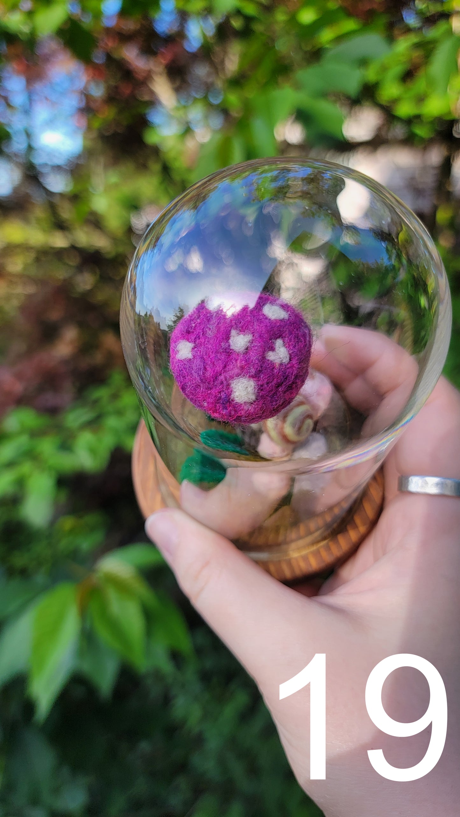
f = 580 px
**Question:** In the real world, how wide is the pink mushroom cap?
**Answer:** To fit around the pink mushroom cap, the fingers should spread 31 millimeters.

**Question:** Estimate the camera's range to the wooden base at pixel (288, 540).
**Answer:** The distance from the camera to the wooden base at pixel (288, 540) is 184 millimeters.

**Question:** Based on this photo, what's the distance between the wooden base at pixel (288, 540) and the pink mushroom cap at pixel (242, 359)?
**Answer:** A string stretched from the wooden base at pixel (288, 540) to the pink mushroom cap at pixel (242, 359) would measure 80 millimeters.

